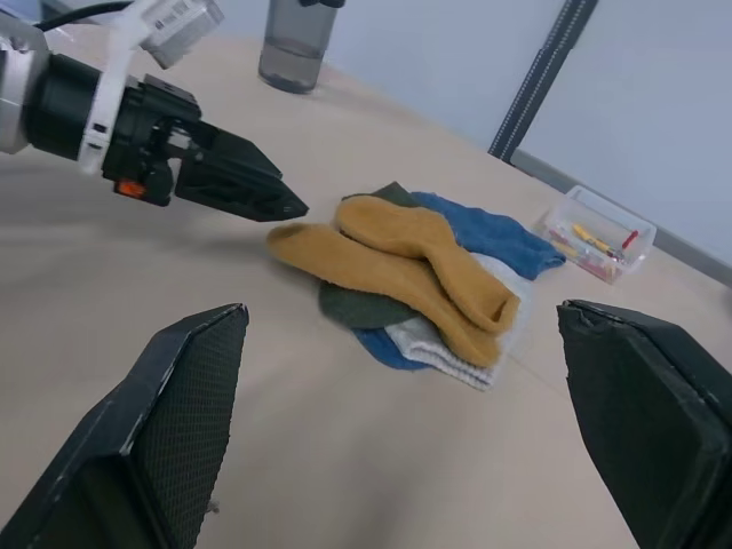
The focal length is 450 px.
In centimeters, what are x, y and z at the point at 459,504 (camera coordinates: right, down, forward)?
(4.8, 11.1, 21.6)

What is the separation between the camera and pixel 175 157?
0.24 metres

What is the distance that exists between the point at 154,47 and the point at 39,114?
0.06 m

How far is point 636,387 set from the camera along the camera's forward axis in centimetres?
6.9

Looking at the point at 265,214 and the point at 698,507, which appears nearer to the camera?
the point at 698,507

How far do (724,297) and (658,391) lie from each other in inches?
23.32

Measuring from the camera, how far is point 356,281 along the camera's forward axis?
277mm

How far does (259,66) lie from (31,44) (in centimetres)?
42.8

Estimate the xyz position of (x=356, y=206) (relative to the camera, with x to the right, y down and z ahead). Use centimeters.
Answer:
(-0.2, -5.4, 35.4)

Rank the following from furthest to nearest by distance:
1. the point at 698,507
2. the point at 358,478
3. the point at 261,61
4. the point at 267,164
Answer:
1. the point at 261,61
2. the point at 267,164
3. the point at 358,478
4. the point at 698,507

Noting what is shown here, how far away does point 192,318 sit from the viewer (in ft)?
0.28

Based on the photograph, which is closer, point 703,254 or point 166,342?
point 166,342

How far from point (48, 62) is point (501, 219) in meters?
0.38

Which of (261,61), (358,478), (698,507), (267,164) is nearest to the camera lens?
(698,507)

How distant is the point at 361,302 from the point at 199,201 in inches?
4.45

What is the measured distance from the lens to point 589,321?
0.279 ft

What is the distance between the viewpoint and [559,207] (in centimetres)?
48.5

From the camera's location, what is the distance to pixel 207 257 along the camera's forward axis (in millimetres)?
293

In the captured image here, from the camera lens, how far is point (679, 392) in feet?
0.20

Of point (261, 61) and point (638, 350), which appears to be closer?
point (638, 350)

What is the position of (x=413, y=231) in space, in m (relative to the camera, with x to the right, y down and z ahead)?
(0.042, -0.034, 0.349)

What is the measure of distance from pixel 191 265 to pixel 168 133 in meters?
0.08

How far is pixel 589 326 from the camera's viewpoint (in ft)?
0.28
